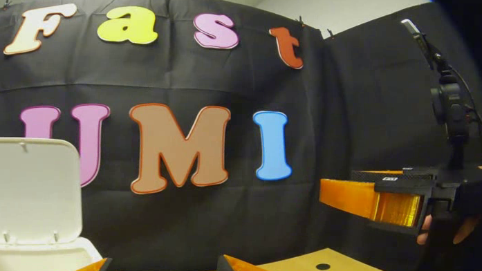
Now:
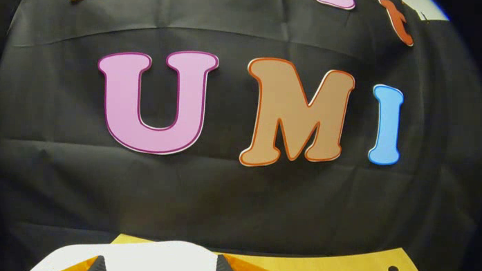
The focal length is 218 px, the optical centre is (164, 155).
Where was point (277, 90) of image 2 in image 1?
[155, 130]
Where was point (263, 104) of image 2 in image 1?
[144, 143]
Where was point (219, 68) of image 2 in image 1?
[111, 116]
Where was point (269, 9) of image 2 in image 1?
[157, 60]
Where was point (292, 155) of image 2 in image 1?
[178, 182]
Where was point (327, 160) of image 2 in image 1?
[214, 183]
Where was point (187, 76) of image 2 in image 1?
[86, 124]
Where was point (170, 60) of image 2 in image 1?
[73, 112]
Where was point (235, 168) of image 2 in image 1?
[132, 197]
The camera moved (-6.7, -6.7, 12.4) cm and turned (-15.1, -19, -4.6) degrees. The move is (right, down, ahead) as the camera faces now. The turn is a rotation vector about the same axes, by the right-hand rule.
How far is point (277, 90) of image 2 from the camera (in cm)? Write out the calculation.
Match in image 1: (155, 130)
Lens distortion: too large to triangulate
Estimated depth ≈ 44.4 cm
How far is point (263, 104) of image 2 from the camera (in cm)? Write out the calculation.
Match in image 1: (144, 143)
Lens distortion: too large to triangulate
Estimated depth ≈ 46.7 cm
